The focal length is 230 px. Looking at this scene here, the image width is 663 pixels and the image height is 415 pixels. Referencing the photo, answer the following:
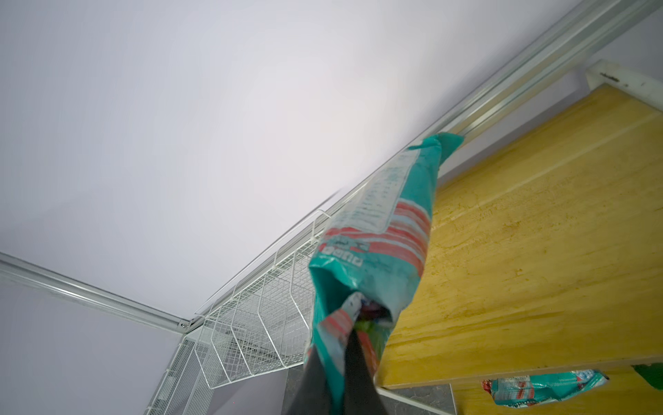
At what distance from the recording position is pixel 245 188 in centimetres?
37.3

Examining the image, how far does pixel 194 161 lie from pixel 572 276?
0.428m

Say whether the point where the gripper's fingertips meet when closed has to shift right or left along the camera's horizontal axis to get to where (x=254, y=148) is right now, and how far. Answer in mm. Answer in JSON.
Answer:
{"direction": "left", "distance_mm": 109}

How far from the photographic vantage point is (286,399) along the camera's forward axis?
2.758ft

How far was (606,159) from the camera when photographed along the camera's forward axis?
0.610 feet

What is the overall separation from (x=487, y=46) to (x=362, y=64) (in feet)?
0.394

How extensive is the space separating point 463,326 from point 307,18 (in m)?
0.299

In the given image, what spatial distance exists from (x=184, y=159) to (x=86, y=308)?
0.681 m

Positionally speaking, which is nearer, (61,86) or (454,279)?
(454,279)

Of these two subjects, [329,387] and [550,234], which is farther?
[550,234]

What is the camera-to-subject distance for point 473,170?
0.929ft

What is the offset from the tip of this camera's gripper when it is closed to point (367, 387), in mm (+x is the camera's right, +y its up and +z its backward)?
(9, 6, 36)

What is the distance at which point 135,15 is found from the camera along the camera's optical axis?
0.227m

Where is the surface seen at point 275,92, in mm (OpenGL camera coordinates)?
(-68, 116, -266)

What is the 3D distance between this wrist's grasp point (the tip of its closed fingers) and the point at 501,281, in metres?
0.178

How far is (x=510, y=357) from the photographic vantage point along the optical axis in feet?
0.556

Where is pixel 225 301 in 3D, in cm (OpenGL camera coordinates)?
(-28.7, -24.7, -60.6)

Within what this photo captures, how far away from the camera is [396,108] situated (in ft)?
0.880

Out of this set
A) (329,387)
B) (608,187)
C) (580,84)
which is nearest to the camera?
(329,387)

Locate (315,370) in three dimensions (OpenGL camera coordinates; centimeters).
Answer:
(-0.6, -4.8, -6.9)

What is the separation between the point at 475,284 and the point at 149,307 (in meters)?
0.909

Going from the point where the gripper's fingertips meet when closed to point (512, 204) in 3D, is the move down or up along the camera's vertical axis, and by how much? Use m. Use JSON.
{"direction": "up", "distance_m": 0.047}

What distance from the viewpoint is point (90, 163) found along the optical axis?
0.352 m

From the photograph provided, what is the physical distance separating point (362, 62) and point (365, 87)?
24mm

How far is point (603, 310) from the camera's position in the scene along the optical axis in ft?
0.483

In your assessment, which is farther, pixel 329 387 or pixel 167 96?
pixel 167 96

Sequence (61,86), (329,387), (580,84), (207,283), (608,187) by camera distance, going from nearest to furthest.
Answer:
(329,387), (608,187), (580,84), (61,86), (207,283)
